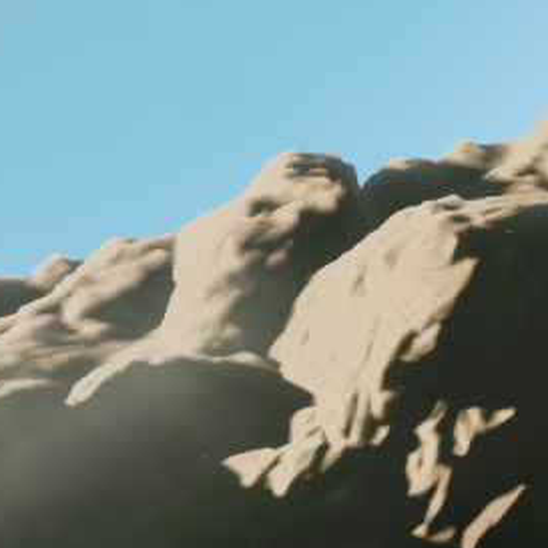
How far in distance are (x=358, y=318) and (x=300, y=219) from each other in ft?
77.6

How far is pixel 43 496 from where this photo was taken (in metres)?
61.7

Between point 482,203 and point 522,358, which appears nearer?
point 522,358

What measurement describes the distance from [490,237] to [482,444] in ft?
64.9

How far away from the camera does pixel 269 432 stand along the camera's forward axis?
199 ft

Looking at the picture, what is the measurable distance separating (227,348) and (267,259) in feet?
40.4

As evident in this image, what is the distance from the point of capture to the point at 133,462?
6381cm

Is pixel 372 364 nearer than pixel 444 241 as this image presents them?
Yes

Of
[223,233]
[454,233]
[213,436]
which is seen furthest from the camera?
[223,233]

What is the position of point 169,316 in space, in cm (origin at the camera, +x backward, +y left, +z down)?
(-8079, 1190, 554)

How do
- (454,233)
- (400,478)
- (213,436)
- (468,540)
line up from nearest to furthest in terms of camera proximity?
1. (468,540)
2. (400,478)
3. (454,233)
4. (213,436)

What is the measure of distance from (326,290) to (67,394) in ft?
97.2

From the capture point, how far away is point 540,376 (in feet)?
165

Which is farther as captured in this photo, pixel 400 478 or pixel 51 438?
pixel 51 438

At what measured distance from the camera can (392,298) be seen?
57.2 m

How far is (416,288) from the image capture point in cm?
5556

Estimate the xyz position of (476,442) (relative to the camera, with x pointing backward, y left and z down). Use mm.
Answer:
(-48967, -16490, 13647)

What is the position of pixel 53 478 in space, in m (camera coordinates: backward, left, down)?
(-62.37, 20.18, 19.46)

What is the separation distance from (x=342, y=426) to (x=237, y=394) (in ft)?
48.3

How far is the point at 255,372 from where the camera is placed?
6610cm

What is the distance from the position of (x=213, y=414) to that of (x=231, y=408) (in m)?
1.97

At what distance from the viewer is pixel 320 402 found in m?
57.5

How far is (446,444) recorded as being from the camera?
164ft
